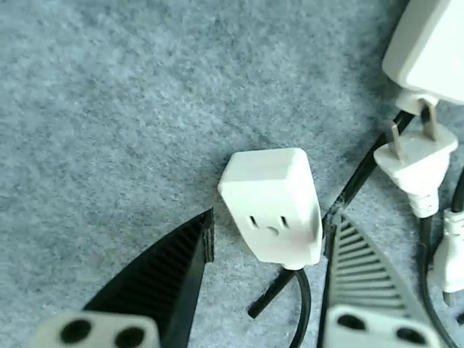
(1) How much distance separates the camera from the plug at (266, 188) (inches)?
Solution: Close to 4in.
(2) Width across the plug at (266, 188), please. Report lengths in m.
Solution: Maybe 0.03m.
